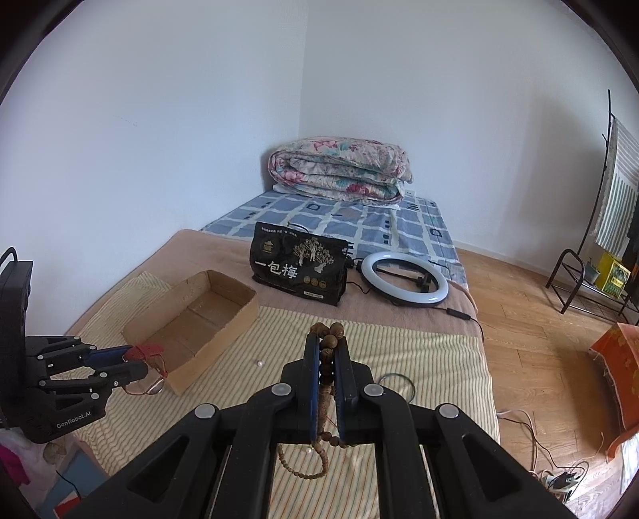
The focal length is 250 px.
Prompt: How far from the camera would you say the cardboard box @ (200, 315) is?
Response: 484mm

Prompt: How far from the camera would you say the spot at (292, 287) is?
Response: 575mm

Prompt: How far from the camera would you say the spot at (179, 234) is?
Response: 766mm

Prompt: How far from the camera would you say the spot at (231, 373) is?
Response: 387mm

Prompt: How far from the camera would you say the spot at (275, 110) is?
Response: 1147mm

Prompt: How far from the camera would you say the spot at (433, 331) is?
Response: 503mm

